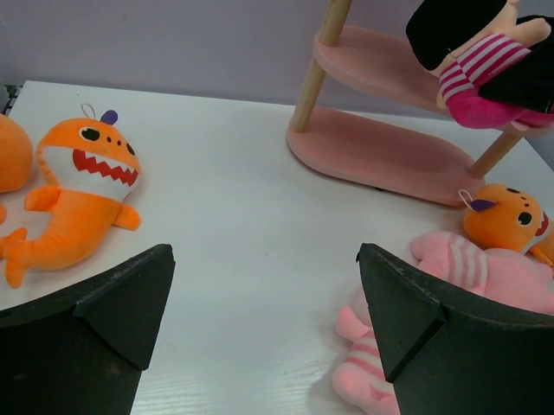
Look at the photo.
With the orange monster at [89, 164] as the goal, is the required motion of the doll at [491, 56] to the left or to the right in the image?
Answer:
Left
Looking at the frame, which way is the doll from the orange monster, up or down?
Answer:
Up
